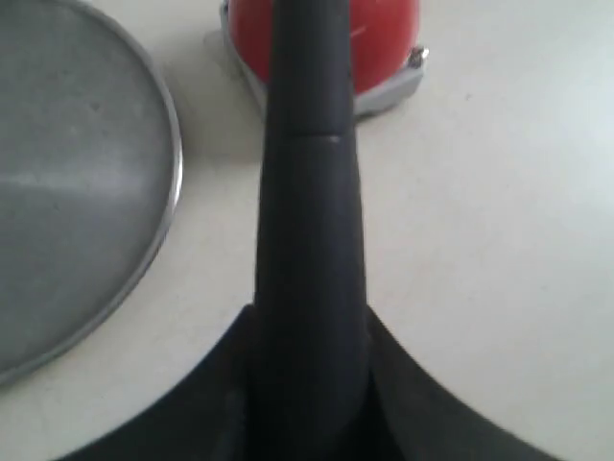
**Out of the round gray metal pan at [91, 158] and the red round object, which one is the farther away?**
The round gray metal pan.

